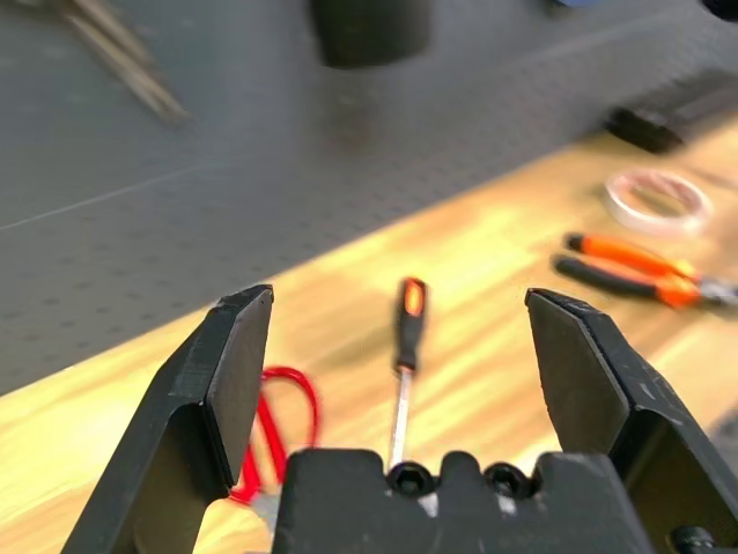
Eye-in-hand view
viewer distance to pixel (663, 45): 0.529m
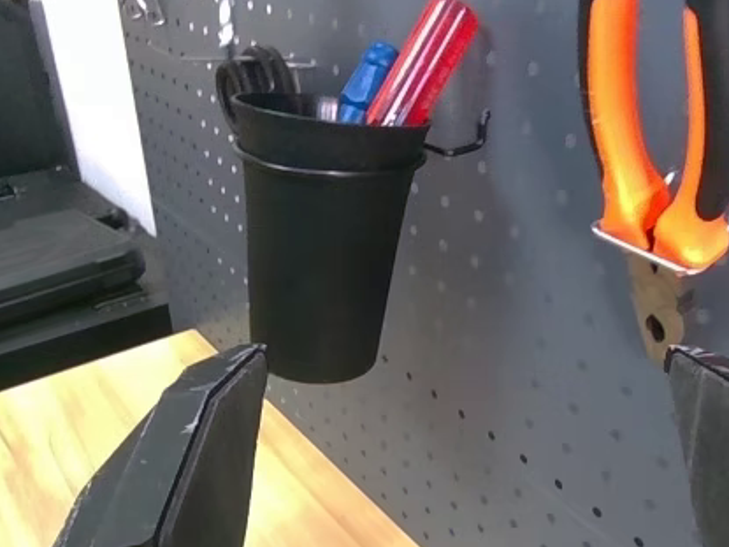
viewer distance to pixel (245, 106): 0.282m
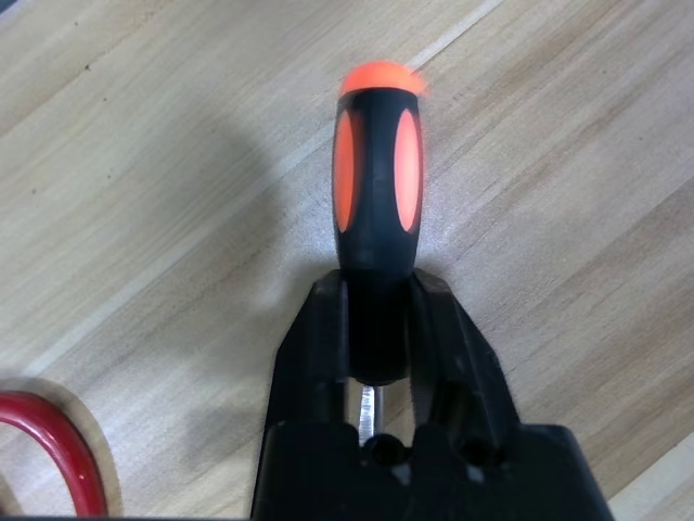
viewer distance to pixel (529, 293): 0.124m
